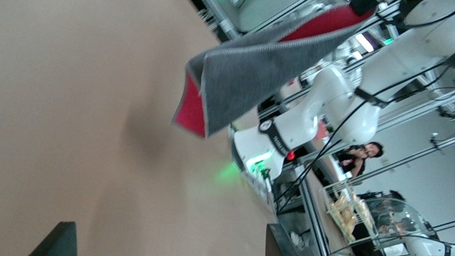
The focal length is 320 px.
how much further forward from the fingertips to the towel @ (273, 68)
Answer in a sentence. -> The axial distance from the jaws to the towel @ (273, 68) is 30.5 cm.
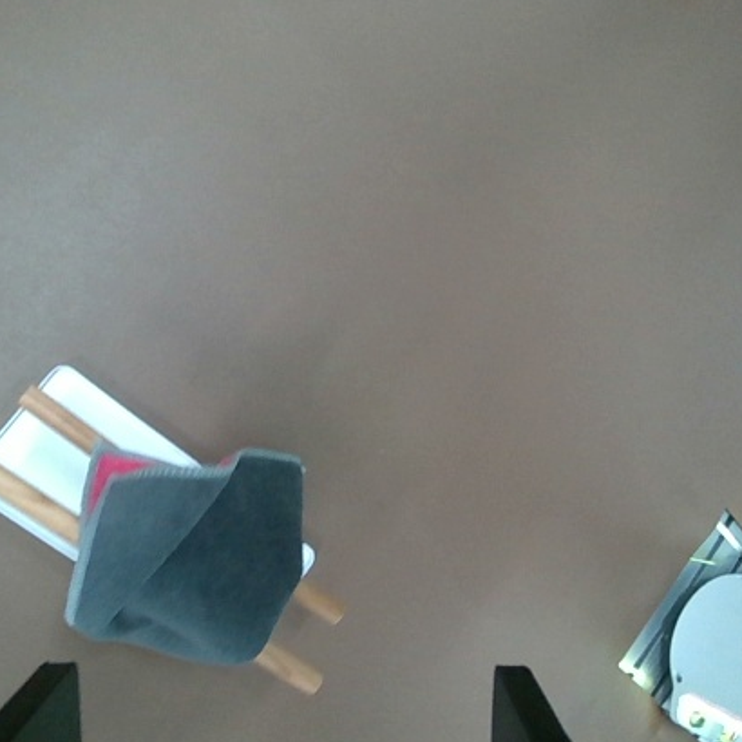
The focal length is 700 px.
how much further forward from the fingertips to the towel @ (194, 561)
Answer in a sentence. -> The axial distance from the jaws to the towel @ (194, 561) is 22.8 cm.
